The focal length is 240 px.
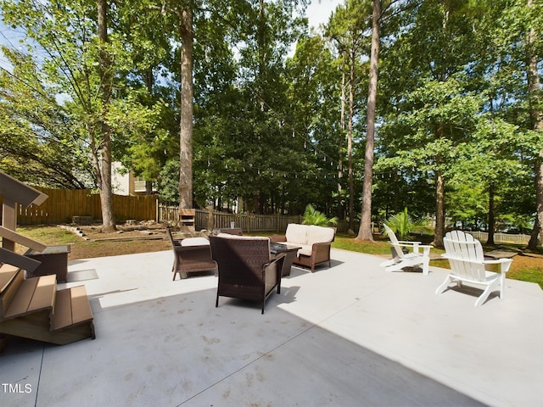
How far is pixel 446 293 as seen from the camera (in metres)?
3.83

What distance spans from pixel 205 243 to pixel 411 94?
9.93 meters

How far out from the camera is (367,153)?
33.7 feet

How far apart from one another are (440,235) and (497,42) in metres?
7.39

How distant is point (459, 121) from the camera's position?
879 centimetres

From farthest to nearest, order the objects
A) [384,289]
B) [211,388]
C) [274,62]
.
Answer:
[274,62], [384,289], [211,388]

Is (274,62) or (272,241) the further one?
(274,62)

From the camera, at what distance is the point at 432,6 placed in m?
10.3

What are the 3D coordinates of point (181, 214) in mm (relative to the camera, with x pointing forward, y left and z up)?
(9766, 3645, -432)

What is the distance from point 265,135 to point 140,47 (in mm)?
6581

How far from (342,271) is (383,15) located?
12456mm

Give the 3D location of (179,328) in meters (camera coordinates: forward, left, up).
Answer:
(2.53, 0.97, -1.32)

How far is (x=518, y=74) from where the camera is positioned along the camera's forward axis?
8688mm

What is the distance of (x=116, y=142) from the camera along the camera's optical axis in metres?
12.4

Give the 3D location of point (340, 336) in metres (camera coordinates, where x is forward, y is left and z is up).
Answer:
(2.46, -0.71, -1.36)

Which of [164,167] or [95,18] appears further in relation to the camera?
[164,167]

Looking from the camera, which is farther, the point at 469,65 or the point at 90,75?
the point at 469,65

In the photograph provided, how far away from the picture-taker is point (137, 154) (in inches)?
497

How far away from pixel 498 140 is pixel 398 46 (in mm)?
7527

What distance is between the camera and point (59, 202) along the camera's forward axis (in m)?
11.4

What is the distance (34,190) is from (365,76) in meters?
17.1

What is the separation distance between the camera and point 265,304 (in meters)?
3.23

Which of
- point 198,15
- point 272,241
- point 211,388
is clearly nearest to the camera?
point 211,388
